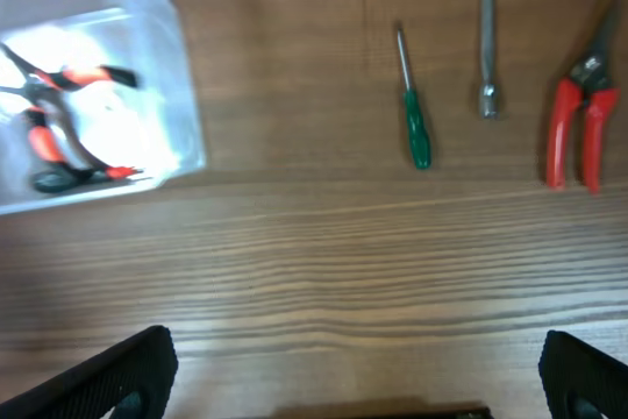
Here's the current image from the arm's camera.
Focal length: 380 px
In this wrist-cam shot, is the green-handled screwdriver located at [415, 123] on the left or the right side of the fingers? Right
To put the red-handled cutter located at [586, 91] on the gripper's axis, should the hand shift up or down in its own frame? Up
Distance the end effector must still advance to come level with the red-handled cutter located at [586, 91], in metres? 0.281 metres
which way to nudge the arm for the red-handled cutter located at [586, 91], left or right Right
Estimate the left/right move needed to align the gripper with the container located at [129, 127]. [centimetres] 22.9 centimetres left
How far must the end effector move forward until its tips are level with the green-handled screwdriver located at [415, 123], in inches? 10.8 inches
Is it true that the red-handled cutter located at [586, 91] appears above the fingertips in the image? Yes
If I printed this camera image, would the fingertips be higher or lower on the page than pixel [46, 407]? Higher
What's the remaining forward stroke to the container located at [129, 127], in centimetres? 29.9 centimetres
